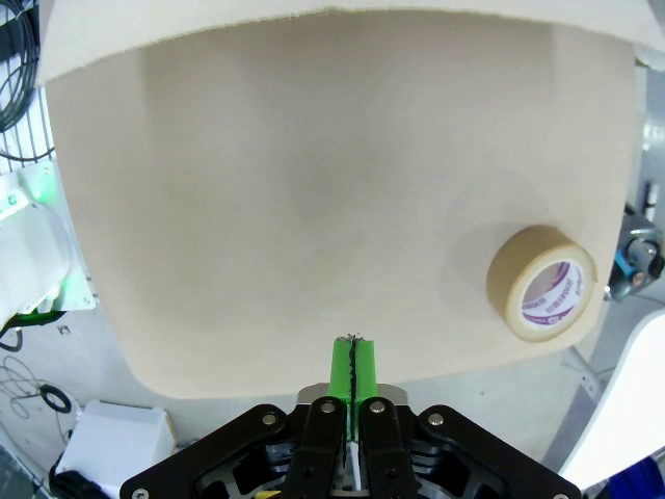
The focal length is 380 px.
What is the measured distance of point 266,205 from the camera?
32.4 cm

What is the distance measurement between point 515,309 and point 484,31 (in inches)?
10.12

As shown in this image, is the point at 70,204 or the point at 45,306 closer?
the point at 70,204

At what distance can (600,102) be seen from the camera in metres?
0.292

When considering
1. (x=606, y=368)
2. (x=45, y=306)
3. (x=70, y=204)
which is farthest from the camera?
(x=606, y=368)

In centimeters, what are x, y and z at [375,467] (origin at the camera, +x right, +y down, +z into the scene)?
(1.0, 4.9, 7.9)

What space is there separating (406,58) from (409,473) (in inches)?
11.57

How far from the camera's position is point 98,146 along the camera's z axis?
0.285 meters

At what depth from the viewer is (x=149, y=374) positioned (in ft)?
1.324

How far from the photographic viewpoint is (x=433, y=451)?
0.094 meters

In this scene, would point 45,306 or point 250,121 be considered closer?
point 250,121

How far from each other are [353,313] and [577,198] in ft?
0.882

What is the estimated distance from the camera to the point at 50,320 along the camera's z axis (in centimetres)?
49.6

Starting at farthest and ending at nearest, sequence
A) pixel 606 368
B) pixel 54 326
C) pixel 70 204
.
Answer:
pixel 606 368
pixel 54 326
pixel 70 204

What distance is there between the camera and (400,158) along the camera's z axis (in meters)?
0.313

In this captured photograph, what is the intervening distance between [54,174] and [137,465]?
4.934 feet

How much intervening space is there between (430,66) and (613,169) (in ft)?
0.785

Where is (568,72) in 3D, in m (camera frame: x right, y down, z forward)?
(0.225, -0.178, 0.280)

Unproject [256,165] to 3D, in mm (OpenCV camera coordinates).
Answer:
(-65, -78, 308)

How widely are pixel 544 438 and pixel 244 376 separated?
2486 mm

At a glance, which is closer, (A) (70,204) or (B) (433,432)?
(B) (433,432)

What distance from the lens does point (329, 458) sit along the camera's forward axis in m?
0.083

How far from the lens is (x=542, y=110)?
0.975ft
